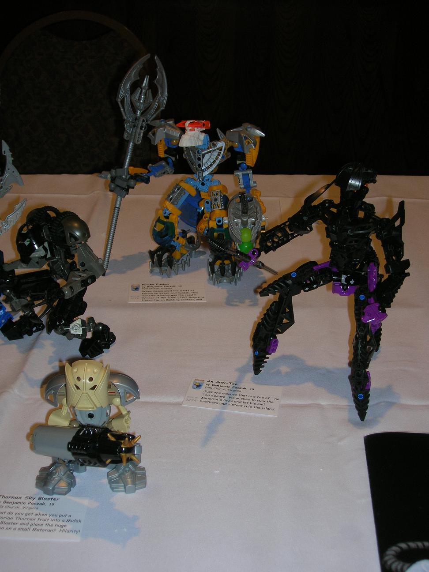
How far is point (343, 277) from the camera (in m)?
0.689
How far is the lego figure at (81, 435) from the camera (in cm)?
65.2
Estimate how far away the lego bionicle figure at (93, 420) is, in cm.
65.2
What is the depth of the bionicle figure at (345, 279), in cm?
74.9
